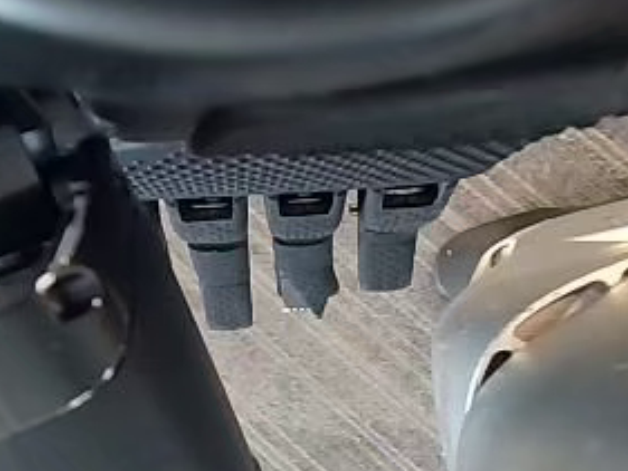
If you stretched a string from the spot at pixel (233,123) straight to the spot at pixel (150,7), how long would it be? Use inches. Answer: 0.7 in.
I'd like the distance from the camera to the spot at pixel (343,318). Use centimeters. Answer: 59.8 cm.
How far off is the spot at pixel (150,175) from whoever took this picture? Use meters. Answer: 0.093 m.
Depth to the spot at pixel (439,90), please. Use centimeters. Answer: 6.1 cm.
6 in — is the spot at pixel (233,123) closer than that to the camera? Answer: Yes.
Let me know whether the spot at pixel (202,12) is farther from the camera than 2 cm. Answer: Yes.
